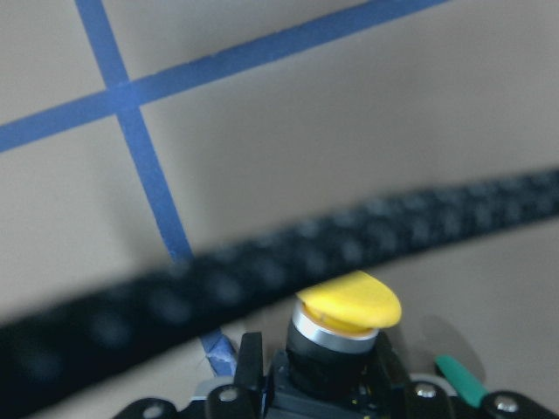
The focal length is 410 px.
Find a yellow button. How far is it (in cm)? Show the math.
Pixel: (354, 303)
Edge pixels: (313, 317), (393, 292)
Apparent span = sqrt((393 - 313)**2 + (317 - 292)**2) = 84 px
True span ~ 2.9 cm
Distance = focal length * true span / apparent span = 410 * 2.9 / 84 = 14.2 cm
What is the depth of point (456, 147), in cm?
16.7
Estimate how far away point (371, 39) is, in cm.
16.1
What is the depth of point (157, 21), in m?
0.160
